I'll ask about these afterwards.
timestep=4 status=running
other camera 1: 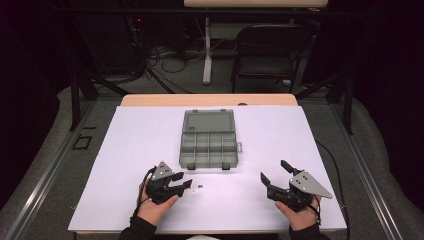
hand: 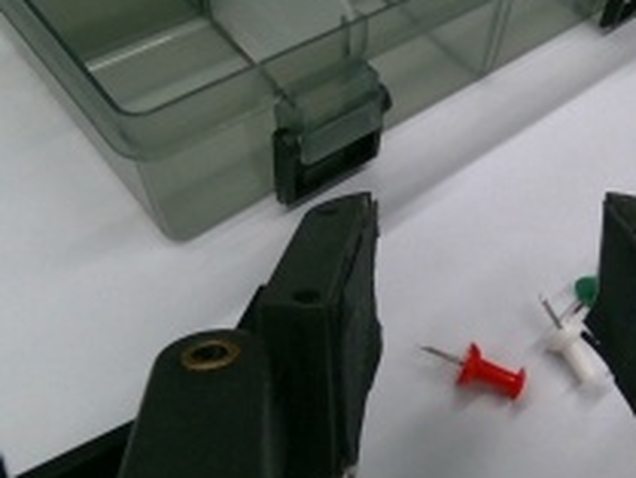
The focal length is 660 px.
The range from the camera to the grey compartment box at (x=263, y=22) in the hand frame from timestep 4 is 168 millimeters.
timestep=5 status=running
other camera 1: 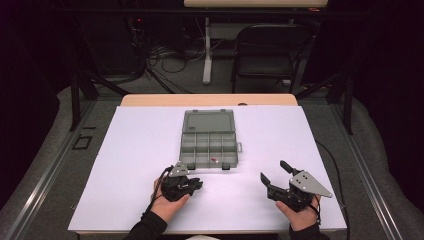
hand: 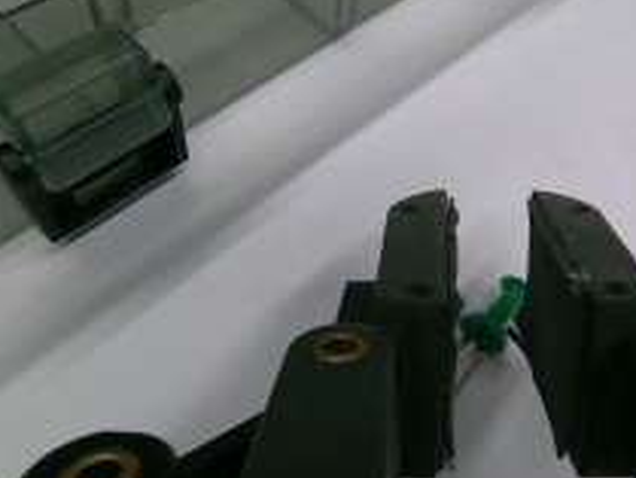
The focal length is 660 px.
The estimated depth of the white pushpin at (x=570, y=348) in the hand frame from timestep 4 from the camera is 135 millimeters.
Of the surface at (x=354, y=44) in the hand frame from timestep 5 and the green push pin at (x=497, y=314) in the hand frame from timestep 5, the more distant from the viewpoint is the surface at (x=354, y=44) in the hand frame from timestep 5.
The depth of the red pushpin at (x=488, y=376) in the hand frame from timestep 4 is 130 millimeters.
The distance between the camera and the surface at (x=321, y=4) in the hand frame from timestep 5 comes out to 133 millimeters.
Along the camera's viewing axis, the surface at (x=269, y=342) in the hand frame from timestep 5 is 113 millimeters out.
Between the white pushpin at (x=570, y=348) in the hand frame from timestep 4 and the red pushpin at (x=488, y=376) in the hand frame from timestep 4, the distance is 21 millimeters.
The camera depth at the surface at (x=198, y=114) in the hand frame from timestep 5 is 132 millimeters.
